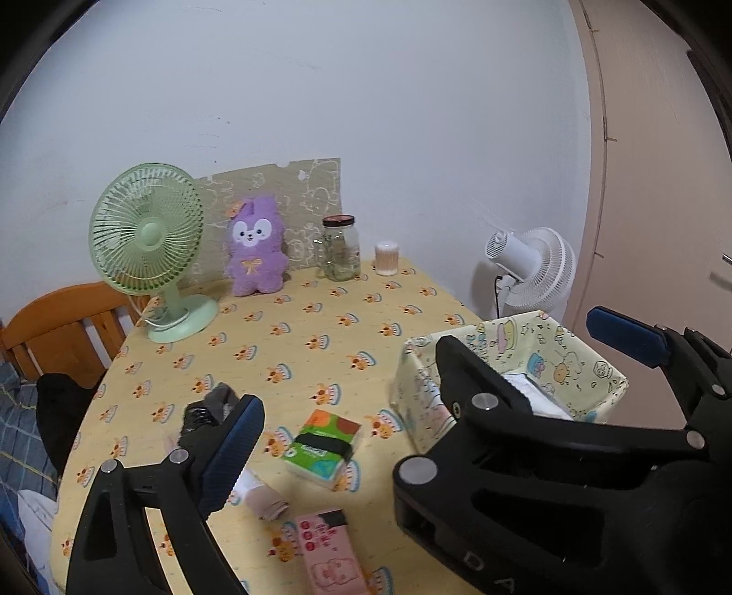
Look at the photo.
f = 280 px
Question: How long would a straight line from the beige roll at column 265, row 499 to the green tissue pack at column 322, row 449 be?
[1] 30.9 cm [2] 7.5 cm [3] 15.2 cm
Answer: [2] 7.5 cm

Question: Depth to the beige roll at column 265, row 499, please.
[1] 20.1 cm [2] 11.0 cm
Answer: [1] 20.1 cm

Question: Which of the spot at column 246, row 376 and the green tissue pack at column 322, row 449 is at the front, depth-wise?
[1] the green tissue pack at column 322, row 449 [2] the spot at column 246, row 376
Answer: [1] the green tissue pack at column 322, row 449

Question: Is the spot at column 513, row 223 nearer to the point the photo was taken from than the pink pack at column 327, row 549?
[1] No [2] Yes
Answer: [1] No

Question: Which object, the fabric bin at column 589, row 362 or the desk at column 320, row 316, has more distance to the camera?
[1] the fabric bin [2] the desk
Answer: [2] the desk

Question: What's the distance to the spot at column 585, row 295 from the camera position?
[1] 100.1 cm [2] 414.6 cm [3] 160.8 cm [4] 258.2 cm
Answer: [1] 100.1 cm

